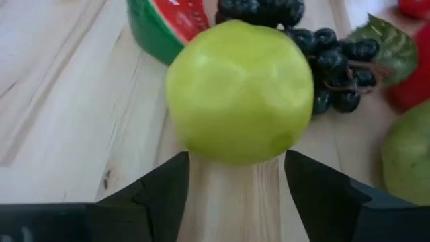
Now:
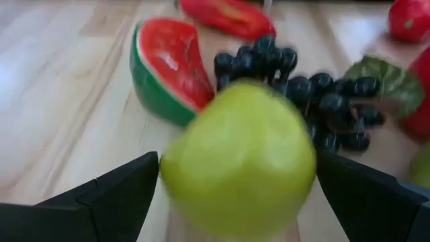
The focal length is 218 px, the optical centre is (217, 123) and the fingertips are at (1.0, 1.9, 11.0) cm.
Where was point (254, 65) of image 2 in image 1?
[261, 10]
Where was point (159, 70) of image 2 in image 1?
[157, 2]
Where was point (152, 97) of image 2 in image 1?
[148, 31]
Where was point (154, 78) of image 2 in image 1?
[152, 9]
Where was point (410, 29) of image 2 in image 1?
[418, 4]
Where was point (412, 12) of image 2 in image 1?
out of view
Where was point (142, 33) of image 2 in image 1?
out of view
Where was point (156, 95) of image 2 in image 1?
[152, 29]
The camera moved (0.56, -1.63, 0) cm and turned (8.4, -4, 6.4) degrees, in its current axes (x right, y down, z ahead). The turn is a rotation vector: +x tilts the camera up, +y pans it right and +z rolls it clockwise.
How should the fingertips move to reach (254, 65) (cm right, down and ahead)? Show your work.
Same point in image 1: (261, 10)
Lens distortion: small
With the camera's turn undone = (261, 10) rotated by (-8.4, 4, -6.4) degrees = (263, 42)
Parallax in y = 42 − 65 = -23 px
Pixels from centre = 42 − 123 = -81 px
Depth = (focal length × move down − pixels from centre × move ahead) ÷ parallax = (218 × (-1.63) − (-81) × 0) ÷ (-23) = (-355.34 − 0) ÷ (-23) = -355.34 ÷ (-23) = 15.4 cm
Right of the camera = (x − centre x) × depth ÷ focal length = (254 − 217) × 15.4 ÷ 218 = 2.6 cm
Down from the camera = (y − centre y) × depth ÷ focal length = (65 − 123) × 15.4 ÷ 218 = -4.1 cm
Offset = (right, down, depth) − fingertips = (2.6, -4.1, 15.4) − (1.0, 1.9, 11.0) = (1.6, -6.0, 4.4) cm
Between the fingers? no
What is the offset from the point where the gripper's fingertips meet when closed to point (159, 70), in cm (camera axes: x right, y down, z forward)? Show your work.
Same point in image 1: (157, 2)
Lens distortion: small
With the camera's turn undone = (157, 2) rotated by (-8.4, 4, -6.4) degrees = (166, 48)
Parallax in y = 48 − 70 = -22 px
Pixels from centre = 48 − 123 = -75 px
Depth = (focal length × move down − pixels from centre × move ahead) ÷ parallax = (218 × (-1.63) − (-75) × 0) ÷ (-22) = (-355.34 − 0) ÷ (-22) = -355.34 ÷ (-22) = 16.2 cm
Right of the camera = (x − centre x) × depth ÷ focal length = (159 − 217) × 16.2 ÷ 218 = -4.3 cm
Down from the camera = (y − centre y) × depth ÷ focal length = (70 − 123) × 16.2 ÷ 218 = -3.9 cm
Offset = (right, down, depth) − fingertips = (-4.3, -3.9, 16.2) − (1.0, 1.9, 11.0) = (-5.3, -5.8, 5.2) cm
Between the fingers? no
